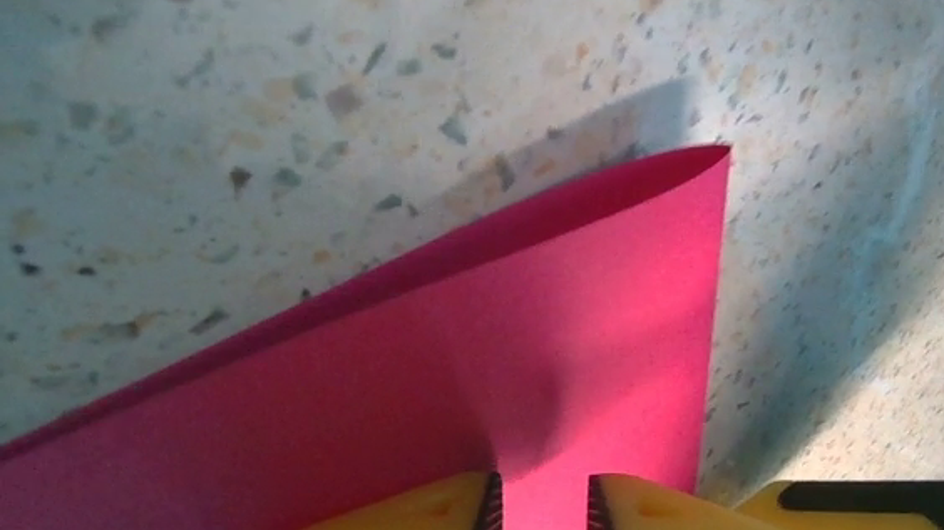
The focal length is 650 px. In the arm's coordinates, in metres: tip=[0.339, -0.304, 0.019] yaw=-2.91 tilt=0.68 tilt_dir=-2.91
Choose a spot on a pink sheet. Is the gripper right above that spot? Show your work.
Pink sheet: at (533, 345)
Spot straight below the gripper: (523, 484)
Gap right in the image ~ 0.001 m
Gap up in the image ~ 0.025 m
Image right, in the arm's axes = (cos(yaw), sin(yaw)) = (cos(-2.91), sin(-2.91)) = (-0.973, -0.230)
Image up, in the arm's axes = (-sin(yaw), cos(yaw)) = (0.230, -0.973)
Move = gap right * image right + gap up * image up = 0.001 * (-0.973, -0.230) + 0.025 * (0.230, -0.973) = (0.005, -0.025) m
Goal = tip + move = (0.339, -0.304) + (0.005, -0.025) = (0.344, -0.329) m
Length of the move = sqrt(0.005**2 + (-0.025)**2) = 0.025 m
Lined up (within 0.02 m)? 0.025 >= 0.02, so no
